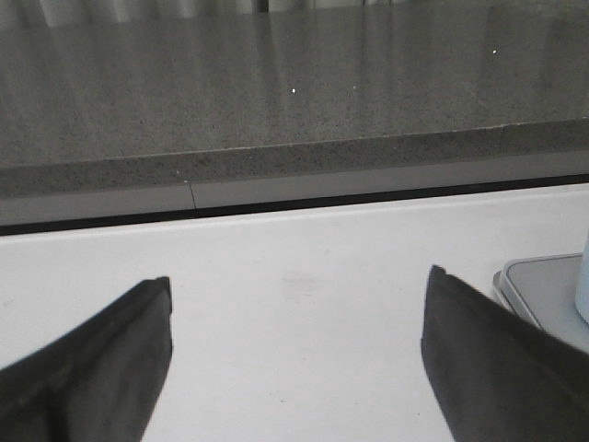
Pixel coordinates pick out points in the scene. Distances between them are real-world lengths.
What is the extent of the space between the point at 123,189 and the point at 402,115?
350 mm

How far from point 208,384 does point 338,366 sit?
11.2 cm

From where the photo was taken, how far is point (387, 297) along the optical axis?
0.449 m

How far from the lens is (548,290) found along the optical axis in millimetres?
397

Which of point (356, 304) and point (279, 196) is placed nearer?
point (356, 304)

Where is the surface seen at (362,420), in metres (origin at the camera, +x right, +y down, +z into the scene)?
(0.052, 0.170, 0.352)

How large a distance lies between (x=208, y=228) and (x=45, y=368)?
1.596ft

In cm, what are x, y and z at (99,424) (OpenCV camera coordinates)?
(-3.3, 3.8, 7.8)

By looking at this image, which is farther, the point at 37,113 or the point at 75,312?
the point at 37,113

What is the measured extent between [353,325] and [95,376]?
1.214 feet

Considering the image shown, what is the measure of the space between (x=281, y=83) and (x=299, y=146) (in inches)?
7.83

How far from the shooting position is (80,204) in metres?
0.548

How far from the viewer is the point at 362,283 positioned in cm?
46.6

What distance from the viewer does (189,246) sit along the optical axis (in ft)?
1.732

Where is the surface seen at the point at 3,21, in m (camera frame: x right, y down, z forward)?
(-0.656, -0.402, 1.019)

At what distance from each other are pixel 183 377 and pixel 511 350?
0.362 meters

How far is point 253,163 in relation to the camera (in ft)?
1.731

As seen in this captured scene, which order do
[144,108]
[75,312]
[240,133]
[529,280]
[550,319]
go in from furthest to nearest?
[144,108], [240,133], [75,312], [529,280], [550,319]

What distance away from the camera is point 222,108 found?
0.612 m

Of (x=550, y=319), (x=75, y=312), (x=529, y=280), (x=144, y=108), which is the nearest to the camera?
(x=550, y=319)

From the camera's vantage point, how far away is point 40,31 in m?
1.005

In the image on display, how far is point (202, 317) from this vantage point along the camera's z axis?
443 mm

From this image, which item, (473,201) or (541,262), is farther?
(473,201)
